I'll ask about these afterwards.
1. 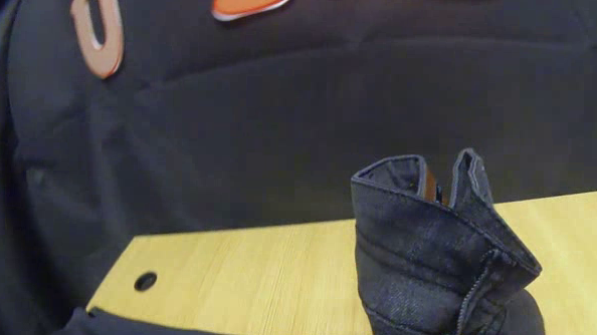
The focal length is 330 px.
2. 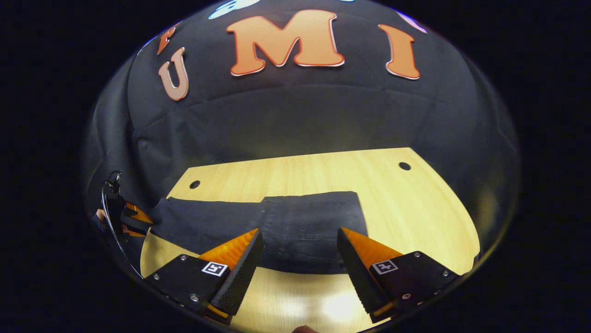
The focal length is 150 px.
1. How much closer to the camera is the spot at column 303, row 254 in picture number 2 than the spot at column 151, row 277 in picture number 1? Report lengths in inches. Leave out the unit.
12.3
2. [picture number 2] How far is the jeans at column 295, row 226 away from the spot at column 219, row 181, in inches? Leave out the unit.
15.8
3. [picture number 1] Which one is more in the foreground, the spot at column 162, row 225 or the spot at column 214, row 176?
spot at column 214, row 176
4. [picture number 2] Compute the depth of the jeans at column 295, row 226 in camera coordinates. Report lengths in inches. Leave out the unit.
11.9
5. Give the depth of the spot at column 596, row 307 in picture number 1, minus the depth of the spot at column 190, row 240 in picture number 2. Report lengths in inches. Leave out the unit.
-3.2
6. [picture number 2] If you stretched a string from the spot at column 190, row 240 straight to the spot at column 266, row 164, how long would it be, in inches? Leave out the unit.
17.2
